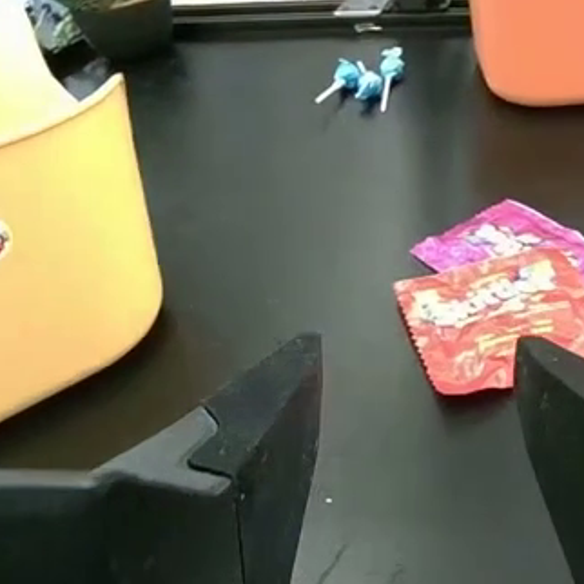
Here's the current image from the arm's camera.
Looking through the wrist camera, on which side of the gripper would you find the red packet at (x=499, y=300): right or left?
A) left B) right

B) right

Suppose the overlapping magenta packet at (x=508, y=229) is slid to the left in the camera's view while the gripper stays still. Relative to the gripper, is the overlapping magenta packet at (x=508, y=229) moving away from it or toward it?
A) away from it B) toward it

B) toward it

